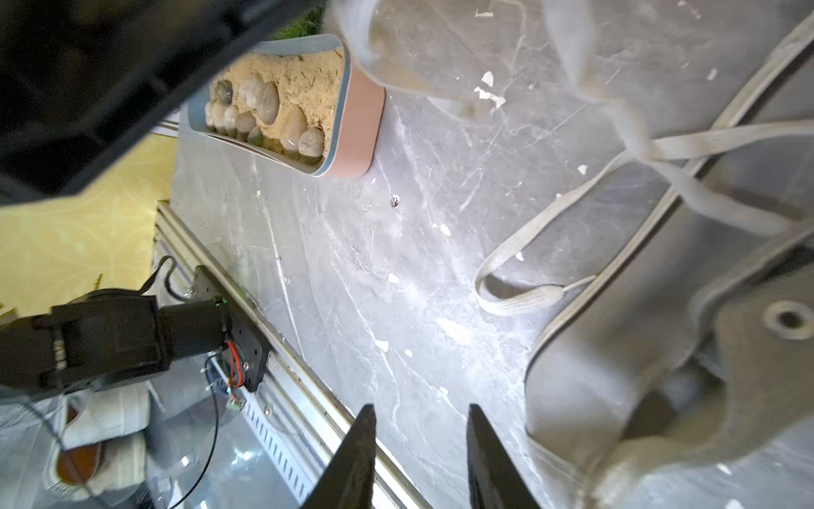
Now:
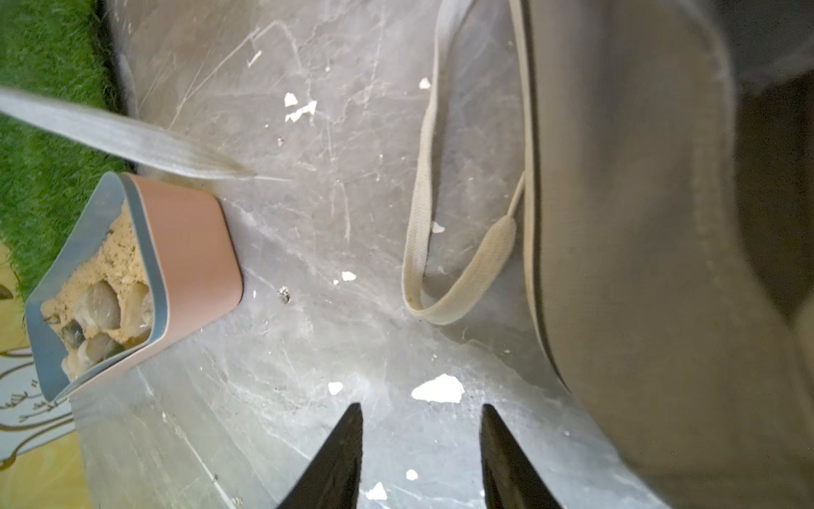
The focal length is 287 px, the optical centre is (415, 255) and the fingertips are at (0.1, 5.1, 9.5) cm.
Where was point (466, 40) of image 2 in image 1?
[630, 172]
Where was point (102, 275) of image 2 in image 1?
[274, 79]
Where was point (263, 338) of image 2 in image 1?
[363, 212]
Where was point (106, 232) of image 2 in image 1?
[295, 54]
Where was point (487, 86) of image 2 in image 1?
[615, 211]
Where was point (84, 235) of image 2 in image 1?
[281, 45]
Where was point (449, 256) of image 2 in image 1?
[514, 276]
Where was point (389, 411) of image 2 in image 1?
[418, 316]
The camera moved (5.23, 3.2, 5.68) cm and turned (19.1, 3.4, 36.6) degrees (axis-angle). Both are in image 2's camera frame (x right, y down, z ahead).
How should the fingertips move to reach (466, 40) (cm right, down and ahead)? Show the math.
Same point in image 1: (630, 172)
Lens distortion: small
With the camera's turn undone = (630, 172) rotated by (-19.1, -3.4, -36.6) degrees = (535, 174)
Disparity in y = 174 − 40 = 134 px
Pixels from centre = 174 − 255 = -81 px
Depth = (focal length × move down − pixels from centre × move ahead) / disparity = (287 × 3.2 − (-81) × 5.68) / 134 = (918.4 − (-460.08)) / 134 = 1378.48 / 134 = 10.3 cm
Right of the camera ≈ 1.8 cm
Down from the camera ≈ -7.2 cm
From the fingertips = (right, down, depth) − fingertips = (1.8, -7.2, 10.3) − (0.1, 5.1, 9.5) = (1.7, -12.3, 0.8) cm
If I closed now, would that point be between the fingertips? no
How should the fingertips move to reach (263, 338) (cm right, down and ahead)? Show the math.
Same point in image 1: (363, 212)
Lens distortion: small
With the camera's turn undone = (363, 212) rotated by (-19.1, -3.4, -36.6) degrees = (359, 349)
Disparity in x = 359 − 263 = 96 px
Pixels from centre = 359 − 415 = -56 px
Depth = (focal length × move right − pixels from centre × move ahead) / disparity = (287 × 5.23 − (-56) × 5.68) / 96 = (1501.01 − (-318.08)) / 96 = 1819.09 / 96 = 18.9 cm
Right of the camera ≈ -10.0 cm
Down from the camera ≈ 5.1 cm
From the fingertips = (right, down, depth) − fingertips = (-10.0, 5.1, 18.9) − (0.1, 5.1, 9.5) = (-10.1, 0.0, 9.4) cm
If I closed now, would that point be between the fingertips? no
